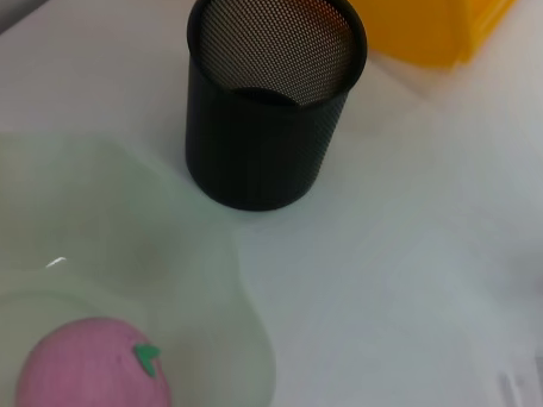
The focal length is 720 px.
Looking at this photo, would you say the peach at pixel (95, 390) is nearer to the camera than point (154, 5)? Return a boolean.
true
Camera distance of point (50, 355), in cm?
30.2 centimeters
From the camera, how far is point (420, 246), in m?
0.406 meters
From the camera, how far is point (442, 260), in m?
0.404 meters
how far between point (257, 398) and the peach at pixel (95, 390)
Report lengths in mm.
67 millimeters
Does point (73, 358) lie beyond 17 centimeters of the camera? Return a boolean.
true
